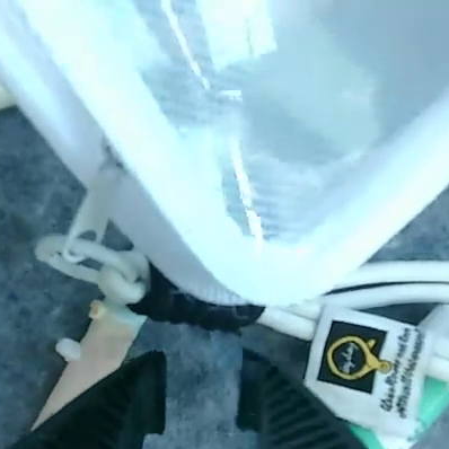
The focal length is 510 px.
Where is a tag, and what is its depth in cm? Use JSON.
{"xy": [370, 360], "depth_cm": 12.7}
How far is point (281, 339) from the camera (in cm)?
14.2
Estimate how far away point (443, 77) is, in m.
0.149
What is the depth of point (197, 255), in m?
0.094
